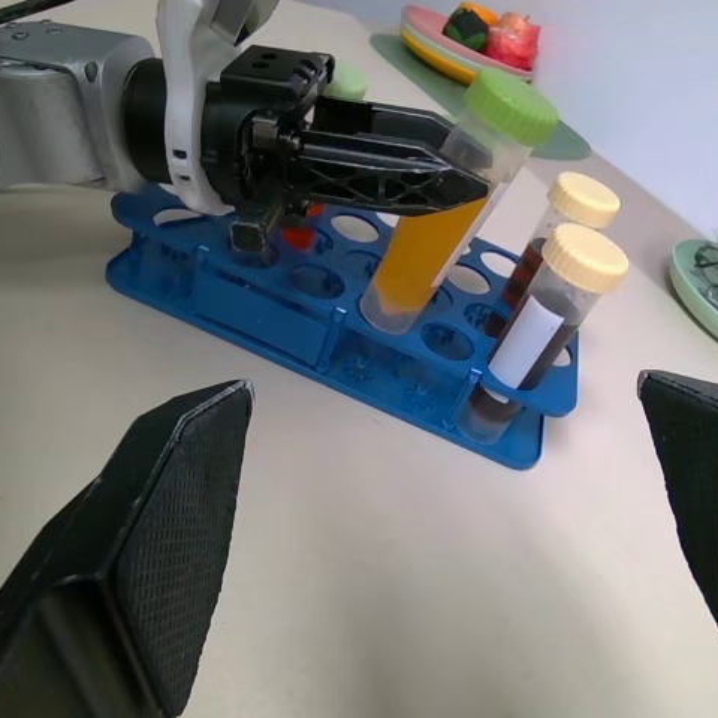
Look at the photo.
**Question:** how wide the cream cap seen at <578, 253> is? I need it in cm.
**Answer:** The cream cap seen at <578, 253>: about 3.1 cm.

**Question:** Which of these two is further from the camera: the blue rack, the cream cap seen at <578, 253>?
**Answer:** It would be the blue rack.

